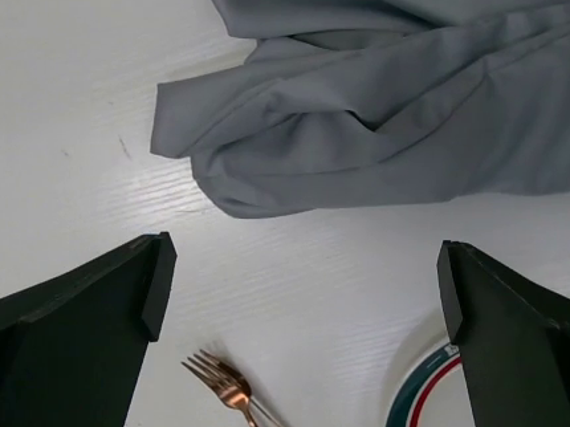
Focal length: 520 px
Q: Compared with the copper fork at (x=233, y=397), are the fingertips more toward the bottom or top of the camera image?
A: The fingertips are closer to the top edge than the copper fork at (x=233, y=397).
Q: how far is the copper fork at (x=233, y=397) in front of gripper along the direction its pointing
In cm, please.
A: Roughly 4.8 centimetres ahead of the tips.
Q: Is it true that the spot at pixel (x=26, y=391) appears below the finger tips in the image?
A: Yes.
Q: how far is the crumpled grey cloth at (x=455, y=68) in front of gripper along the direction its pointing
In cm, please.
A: Roughly 18.6 centimetres ahead of the tips.
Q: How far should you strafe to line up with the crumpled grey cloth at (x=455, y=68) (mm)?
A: About 87 millimetres right.
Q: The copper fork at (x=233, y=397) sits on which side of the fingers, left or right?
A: That's left.
